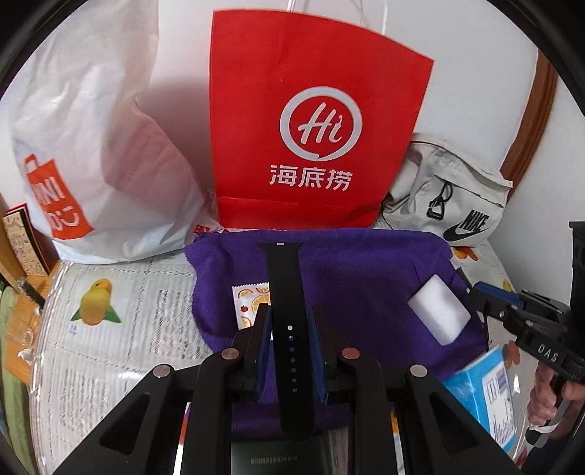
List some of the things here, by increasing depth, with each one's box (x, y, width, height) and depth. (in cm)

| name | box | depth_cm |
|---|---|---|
| red paper bag | [210, 10, 223, 219] | 19.2 |
| white sponge | [408, 274, 63, 72] | 22.0 |
| purple cloth | [185, 229, 300, 209] | 27.2 |
| beige Nike bag | [382, 134, 130, 112] | 27.8 |

